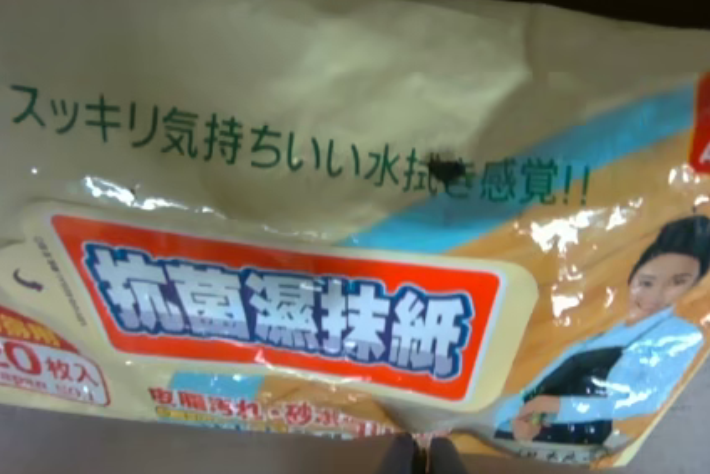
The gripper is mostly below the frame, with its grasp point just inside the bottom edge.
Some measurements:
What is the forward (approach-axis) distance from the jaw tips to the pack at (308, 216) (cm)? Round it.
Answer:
Around 2 centimeters to go.
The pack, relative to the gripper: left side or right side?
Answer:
Left, no doubt.
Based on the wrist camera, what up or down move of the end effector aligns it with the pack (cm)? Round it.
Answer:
4 centimeters up in the wrist view.
